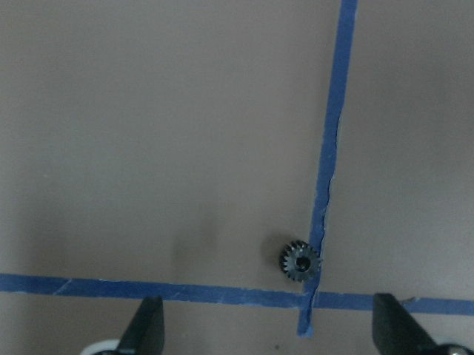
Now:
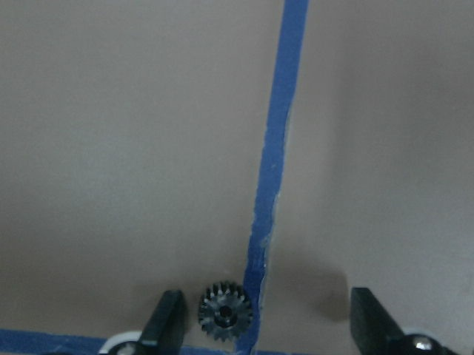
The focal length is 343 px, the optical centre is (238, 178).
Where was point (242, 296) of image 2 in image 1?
[309, 251]
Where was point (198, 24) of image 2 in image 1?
[276, 56]
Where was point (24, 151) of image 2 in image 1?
[154, 149]
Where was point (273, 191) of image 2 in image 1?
[329, 175]
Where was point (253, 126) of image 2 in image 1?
[315, 128]
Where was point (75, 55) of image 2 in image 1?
[190, 79]
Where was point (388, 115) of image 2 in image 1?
[409, 118]
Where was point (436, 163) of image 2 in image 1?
[443, 152]
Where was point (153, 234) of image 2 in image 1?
[245, 207]
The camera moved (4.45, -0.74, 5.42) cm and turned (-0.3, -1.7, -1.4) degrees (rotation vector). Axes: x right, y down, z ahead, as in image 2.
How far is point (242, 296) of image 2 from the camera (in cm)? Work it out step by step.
Same point in image 1: (309, 251)
Lens distortion: small
Without the rotation = (309, 251) rotated by (0.3, 1.7, 1.4) degrees = (318, 251)
Shift in x = 318 - 242 = 76 px
Pixels from centre = 318 - 238 = 80 px
Depth = (focal length * move right - pixels from centre * move ahead) / shift = (343 * 4.45 - 80 * 5.42) / 76 = (1526.35 - 433.6) / 76 = 1092.75 / 76 = 14.4 cm
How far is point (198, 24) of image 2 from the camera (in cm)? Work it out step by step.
Same point in image 1: (276, 56)
Lens distortion: small
Without the rotation = (276, 56) rotated by (0.3, 1.7, 1.4) degrees = (289, 55)
Shift in x = 289 - 198 = 91 px
Pixels from centre = 289 - 238 = 51 px
Depth = (focal length * move right - pixels from centre * move ahead) / shift = (343 * 4.45 - 51 * 5.42) / 91 = (1526.35 - 276.42) / 91 = 1249.93 / 91 = 13.7 cm
